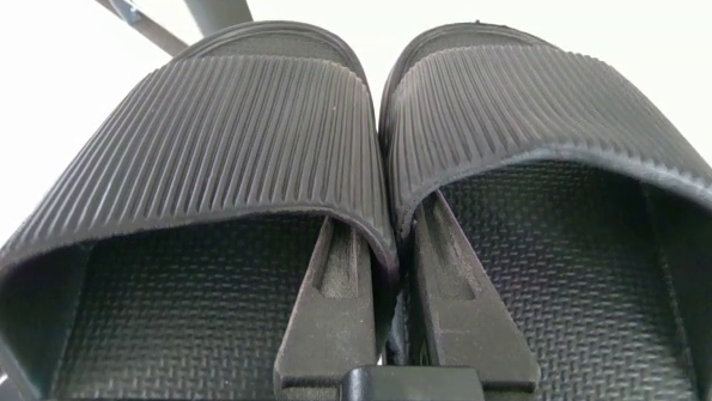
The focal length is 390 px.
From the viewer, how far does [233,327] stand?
101mm

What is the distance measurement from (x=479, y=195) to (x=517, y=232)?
15 millimetres

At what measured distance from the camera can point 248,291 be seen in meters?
0.106

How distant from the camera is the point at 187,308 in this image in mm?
103

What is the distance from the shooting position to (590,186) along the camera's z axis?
12.0cm

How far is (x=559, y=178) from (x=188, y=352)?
0.116 metres

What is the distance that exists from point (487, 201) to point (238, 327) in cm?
7.9

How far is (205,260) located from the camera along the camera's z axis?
0.109 m

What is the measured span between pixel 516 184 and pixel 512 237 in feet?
0.056

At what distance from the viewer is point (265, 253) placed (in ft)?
0.362

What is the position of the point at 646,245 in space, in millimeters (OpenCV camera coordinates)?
(83, 13, 110)

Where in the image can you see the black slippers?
[251, 127]

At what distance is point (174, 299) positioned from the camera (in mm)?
104

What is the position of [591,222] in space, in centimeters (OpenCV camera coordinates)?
(7.0, 0.6, 11.5)

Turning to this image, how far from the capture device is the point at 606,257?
108 mm
